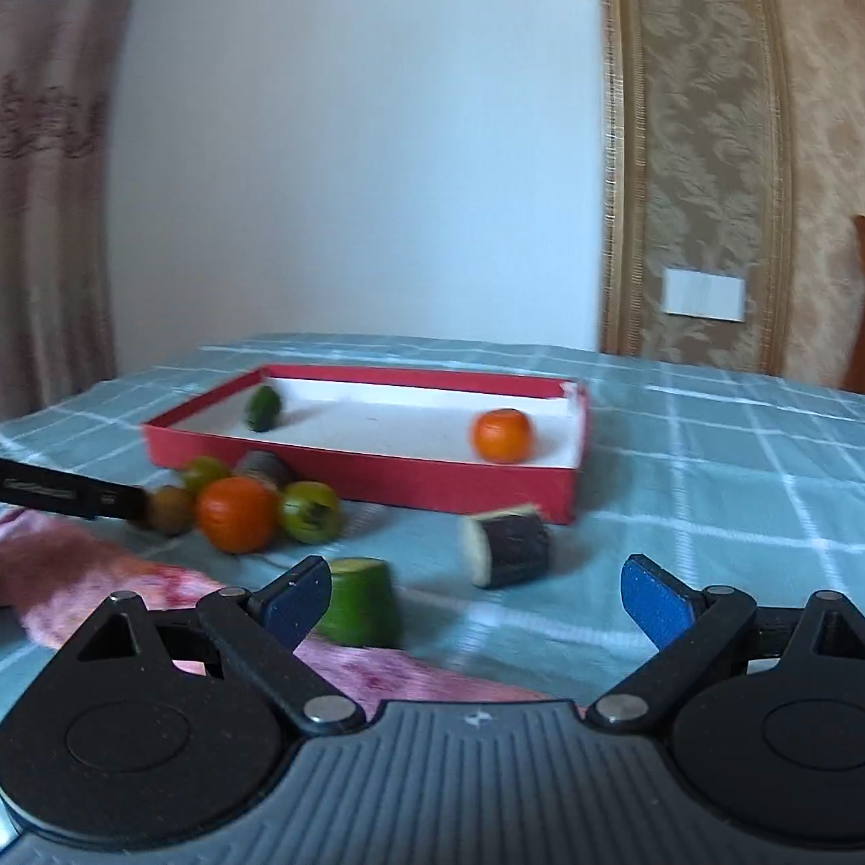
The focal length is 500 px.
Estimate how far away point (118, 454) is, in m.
0.344
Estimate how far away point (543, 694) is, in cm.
14.9
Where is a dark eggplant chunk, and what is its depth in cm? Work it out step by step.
Pixel: (507, 546)
Opposite edges: (463, 556), (551, 539)
Apparent size = √((551 − 463)² + (556 − 539)²) = 90 px
True size ≈ 4.1 cm
Distance = focal length × true size / apparent size = 500 × 4.1 / 90 = 22.8 cm
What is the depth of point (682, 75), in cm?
71.3
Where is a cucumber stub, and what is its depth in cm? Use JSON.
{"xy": [359, 603], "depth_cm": 16.6}
